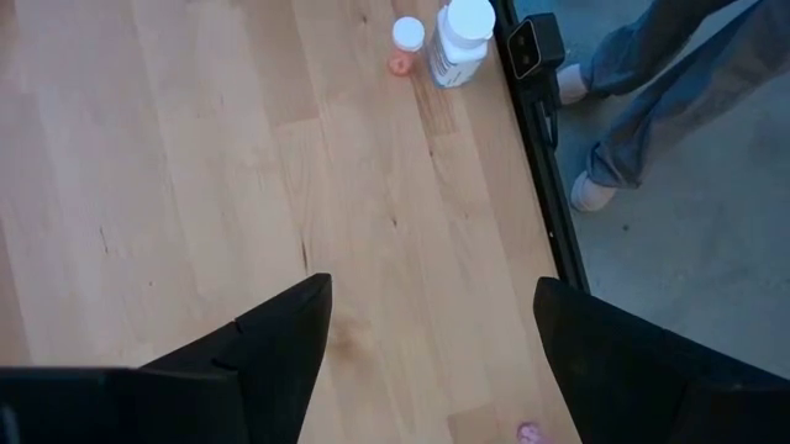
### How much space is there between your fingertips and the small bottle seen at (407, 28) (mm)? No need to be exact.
The gap is 295 millimetres.

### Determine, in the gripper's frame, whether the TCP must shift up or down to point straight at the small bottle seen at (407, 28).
Move the gripper up.

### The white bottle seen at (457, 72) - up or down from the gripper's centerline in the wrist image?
I'd say up.

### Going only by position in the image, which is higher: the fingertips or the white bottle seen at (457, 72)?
In the image, the white bottle seen at (457, 72) appears higher than the fingertips.

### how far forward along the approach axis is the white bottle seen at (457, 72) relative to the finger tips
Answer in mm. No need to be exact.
Looks like 298 millimetres.

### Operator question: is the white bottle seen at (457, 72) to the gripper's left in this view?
no

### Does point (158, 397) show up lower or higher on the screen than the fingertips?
Point (158, 397) is lower in the 2D image.

